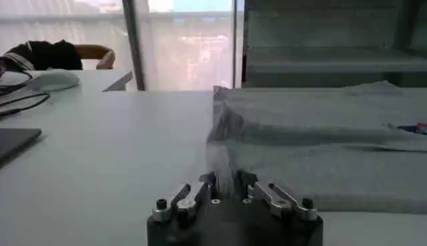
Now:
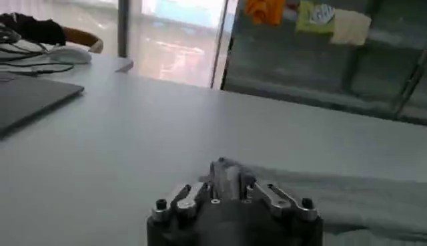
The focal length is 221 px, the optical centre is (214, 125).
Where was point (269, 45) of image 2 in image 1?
[294, 16]
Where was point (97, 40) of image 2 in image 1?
[108, 51]
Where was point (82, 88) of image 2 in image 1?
[39, 131]
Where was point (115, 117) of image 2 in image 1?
[66, 177]
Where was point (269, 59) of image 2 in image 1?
[297, 33]
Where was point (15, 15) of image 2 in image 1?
[29, 43]
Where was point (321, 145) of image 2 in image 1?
[411, 171]
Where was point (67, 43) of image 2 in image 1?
[81, 60]
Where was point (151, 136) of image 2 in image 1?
[107, 214]
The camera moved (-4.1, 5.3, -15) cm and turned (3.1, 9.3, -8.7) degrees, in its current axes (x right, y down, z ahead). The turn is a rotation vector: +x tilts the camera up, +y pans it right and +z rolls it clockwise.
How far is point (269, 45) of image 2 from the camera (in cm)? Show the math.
In image 1: (294, 16)
Lens distortion: small
With the camera's turn undone = (294, 16) rotated by (-3.1, -9.3, 8.7) degrees = (268, 45)
Disparity in x = 268 - 269 = -1 px, too small to triangulate
Depth ~ 146.8 cm
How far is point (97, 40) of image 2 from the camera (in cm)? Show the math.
In image 1: (108, 51)
Lens distortion: small
With the camera's turn undone = (108, 51) rotated by (-3.1, -9.3, 8.7) degrees = (76, 39)
Disparity in x = 76 - 97 = -21 px
Pixels from centre = 76 - 214 = -138 px
Depth = (focal length * move right - pixels from centre * move ahead) / disparity = (221 * (-4.1) - (-138) * (-15)) / (-21) = (-906.1 - 2070) / (-21) = -2976.1 / (-21) = 141.7 cm
